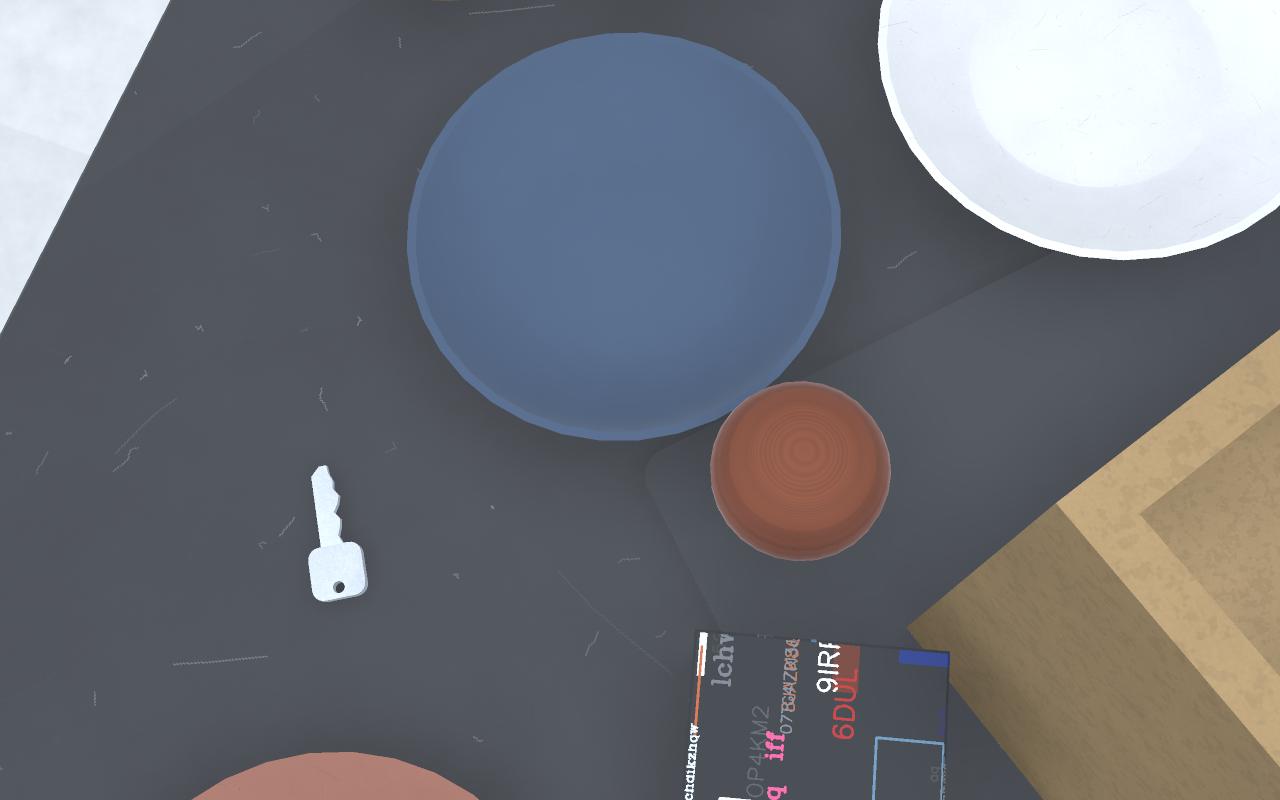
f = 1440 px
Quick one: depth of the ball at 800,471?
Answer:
It's about 42.6 centimetres away.
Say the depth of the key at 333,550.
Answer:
Roughly 48.4 centimetres from the viewpoint.
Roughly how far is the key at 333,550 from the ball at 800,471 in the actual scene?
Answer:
Best guess: 16.4 centimetres.
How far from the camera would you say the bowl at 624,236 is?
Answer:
About 50.6 centimetres from the camera.
